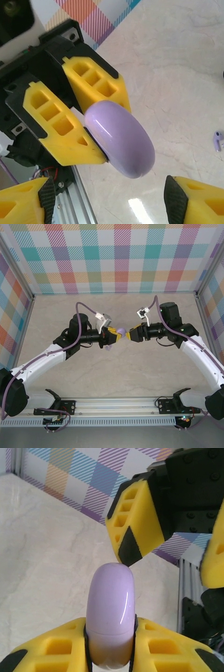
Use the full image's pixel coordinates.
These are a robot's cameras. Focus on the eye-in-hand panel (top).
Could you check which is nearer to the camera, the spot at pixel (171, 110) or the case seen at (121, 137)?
the case seen at (121, 137)
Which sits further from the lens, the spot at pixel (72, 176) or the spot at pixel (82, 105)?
the spot at pixel (72, 176)
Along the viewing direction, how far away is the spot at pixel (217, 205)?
7.1 centimetres
